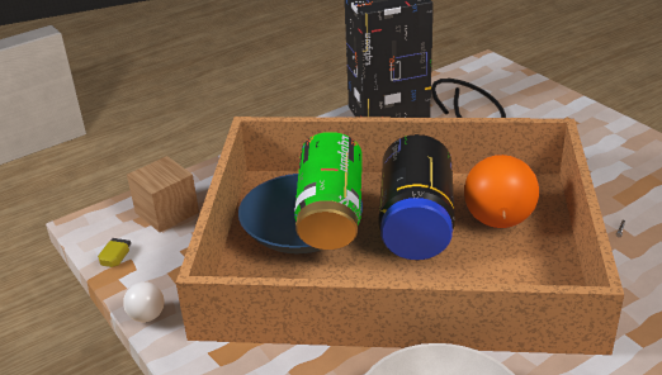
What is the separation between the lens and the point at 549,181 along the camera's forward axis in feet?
3.306

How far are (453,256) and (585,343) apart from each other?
0.176m

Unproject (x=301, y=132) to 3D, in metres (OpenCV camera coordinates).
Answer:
(-0.036, -0.066, 1.016)

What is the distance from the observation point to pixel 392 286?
0.763 meters

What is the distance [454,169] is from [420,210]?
18.6cm

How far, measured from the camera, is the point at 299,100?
9.677ft

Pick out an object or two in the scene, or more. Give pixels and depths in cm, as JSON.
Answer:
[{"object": "cube", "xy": [162, 194], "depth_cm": 94.5}, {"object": "plug", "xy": [114, 252], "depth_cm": 91.8}]

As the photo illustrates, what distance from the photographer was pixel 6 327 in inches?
82.13

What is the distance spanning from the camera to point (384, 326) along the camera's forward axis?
78.9cm

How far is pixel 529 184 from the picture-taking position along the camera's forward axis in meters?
0.897

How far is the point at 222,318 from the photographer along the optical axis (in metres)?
0.802

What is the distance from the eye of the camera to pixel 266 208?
0.968 meters

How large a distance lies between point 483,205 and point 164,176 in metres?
0.358

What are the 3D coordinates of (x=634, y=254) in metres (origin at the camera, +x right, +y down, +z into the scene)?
(0.320, 0.070, 0.899)
